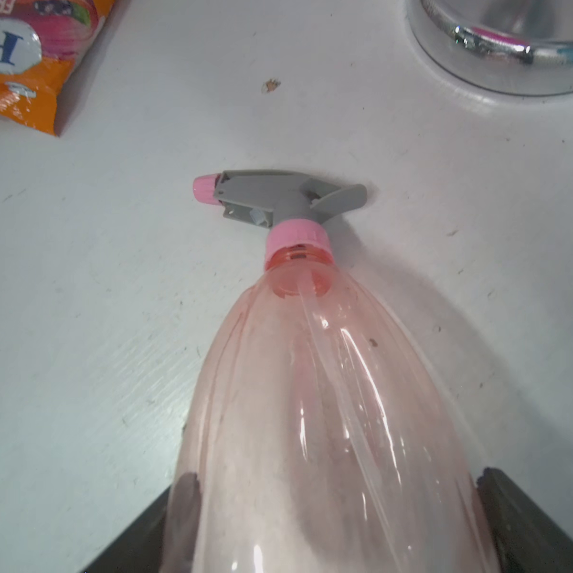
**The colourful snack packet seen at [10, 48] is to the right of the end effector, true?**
No.

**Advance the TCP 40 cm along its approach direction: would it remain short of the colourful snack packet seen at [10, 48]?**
No.

